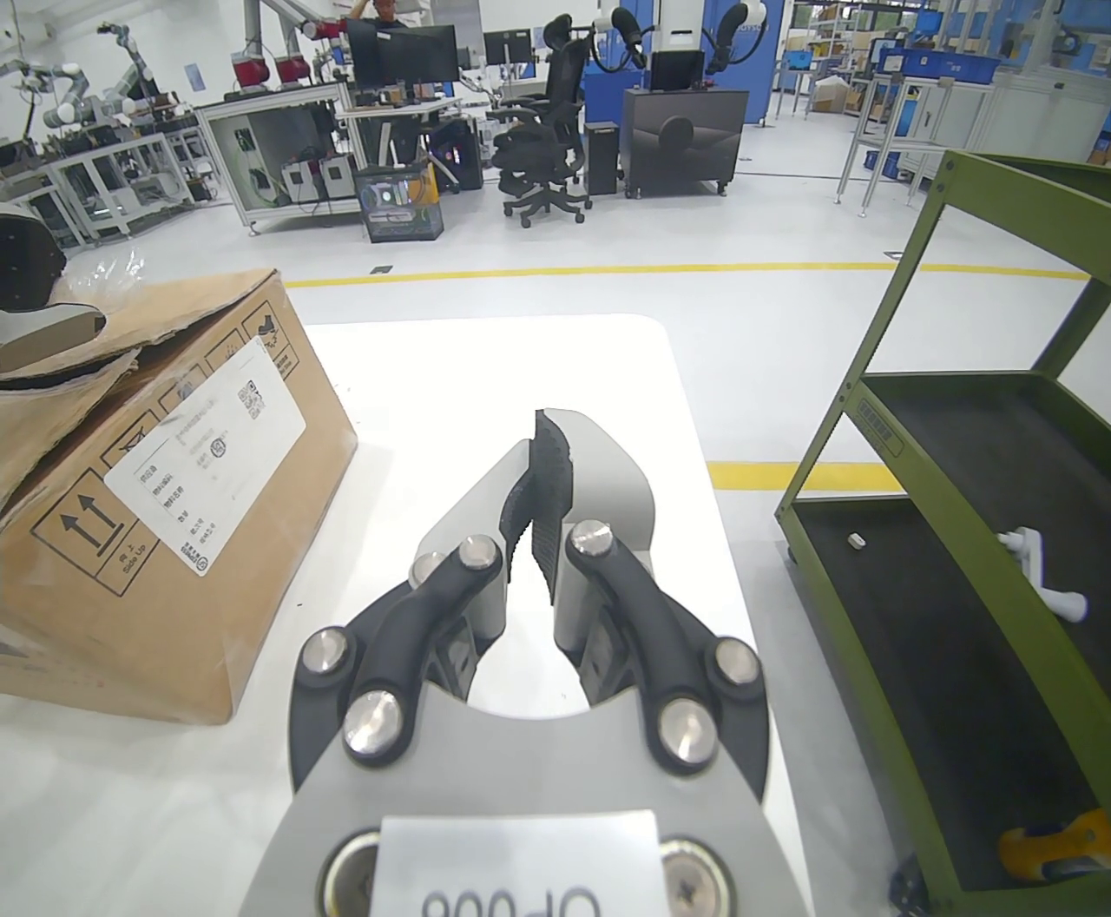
- true length of the white label at pixel [194, 476]: 4.6 in.
- distance the white label at pixel [194, 476] to the green metal cart at pixel [931, 571]: 42.7 in.
- which nearer the white label at pixel [194, 476] or the green metal cart at pixel [931, 571]: The white label.
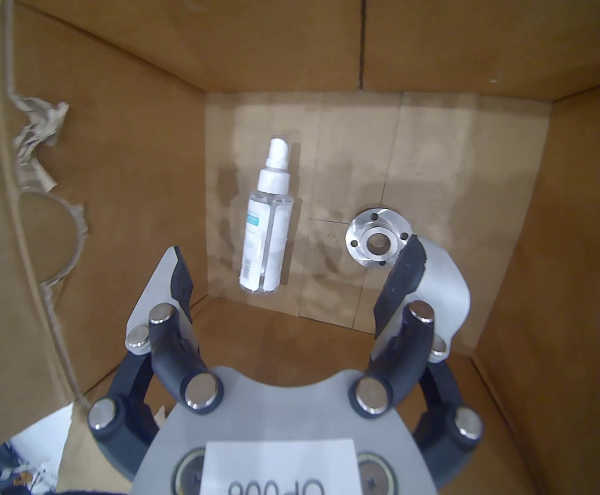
- true length of the white spray bottle at pixel [269, 205]: 5.2 in.
- distance the round metal flange at pixel [378, 234] to the white spray bottle at pixel [269, 205]: 3.8 in.
